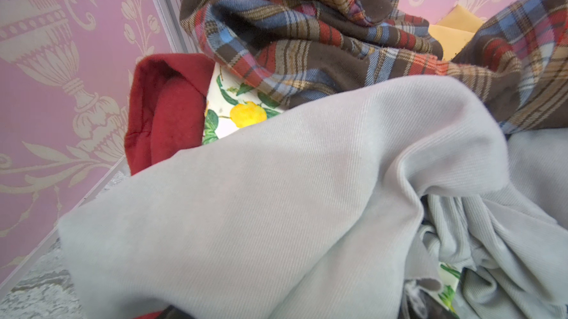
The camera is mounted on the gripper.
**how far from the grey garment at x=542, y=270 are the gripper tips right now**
11.7 centimeters

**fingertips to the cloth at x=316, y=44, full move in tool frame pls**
1.1 centimeters right; 9.8 centimeters up; 11.2 centimeters forward

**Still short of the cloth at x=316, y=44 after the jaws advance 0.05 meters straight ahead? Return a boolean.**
true

